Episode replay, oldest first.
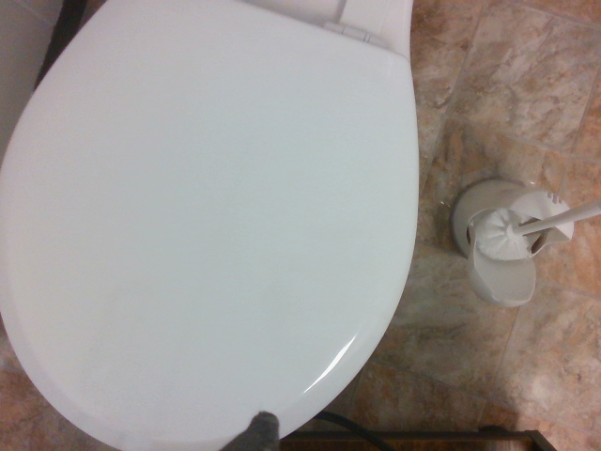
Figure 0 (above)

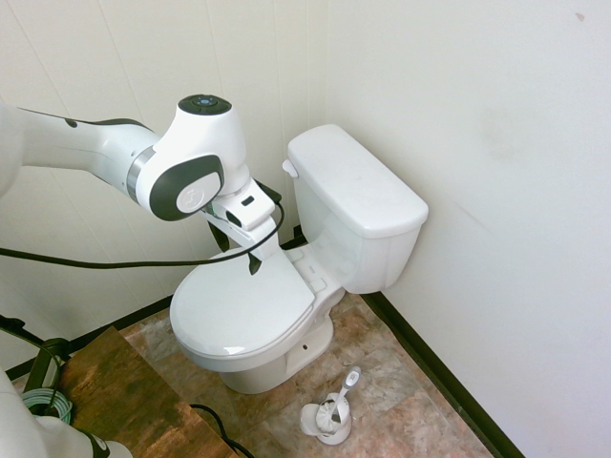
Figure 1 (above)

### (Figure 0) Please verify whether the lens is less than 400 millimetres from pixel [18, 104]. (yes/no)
No.

